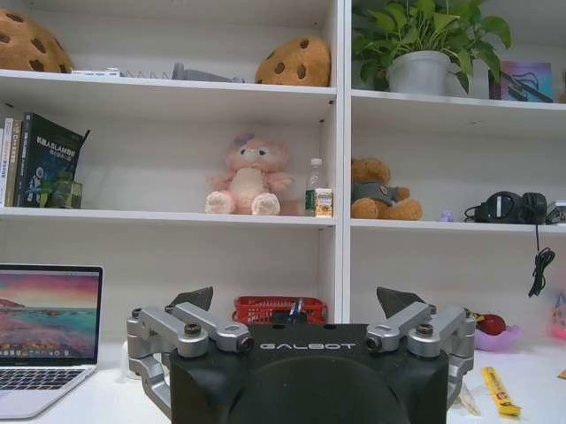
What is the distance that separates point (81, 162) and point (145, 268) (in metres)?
0.385

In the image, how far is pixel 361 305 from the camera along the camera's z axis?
109.5 centimetres

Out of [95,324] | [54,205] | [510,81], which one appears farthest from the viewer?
[510,81]

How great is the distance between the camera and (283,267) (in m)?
1.086

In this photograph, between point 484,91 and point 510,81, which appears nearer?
point 510,81

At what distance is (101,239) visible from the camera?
1053 millimetres

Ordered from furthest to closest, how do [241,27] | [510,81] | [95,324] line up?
[241,27]
[510,81]
[95,324]

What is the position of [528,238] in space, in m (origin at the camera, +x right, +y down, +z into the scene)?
(0.833, 0.081, 1.151)

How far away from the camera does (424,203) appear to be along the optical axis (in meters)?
1.140

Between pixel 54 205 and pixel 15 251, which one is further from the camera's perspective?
pixel 15 251

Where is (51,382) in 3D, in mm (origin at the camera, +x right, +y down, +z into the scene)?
(-417, 307, 629)

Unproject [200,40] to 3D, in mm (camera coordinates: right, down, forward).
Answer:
(-261, -576, 1133)

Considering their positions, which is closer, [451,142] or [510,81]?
[510,81]

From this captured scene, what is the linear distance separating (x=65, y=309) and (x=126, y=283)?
34.0cm

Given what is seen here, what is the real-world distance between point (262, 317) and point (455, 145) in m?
0.863

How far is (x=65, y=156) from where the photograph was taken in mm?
1018

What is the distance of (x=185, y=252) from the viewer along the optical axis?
42.05 inches

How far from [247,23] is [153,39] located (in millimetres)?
311

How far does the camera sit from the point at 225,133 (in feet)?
3.647

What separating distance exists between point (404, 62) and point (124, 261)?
1.002 metres

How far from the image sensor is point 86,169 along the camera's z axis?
1.070 meters

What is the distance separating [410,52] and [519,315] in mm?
906

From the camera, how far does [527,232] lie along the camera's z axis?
0.922 meters
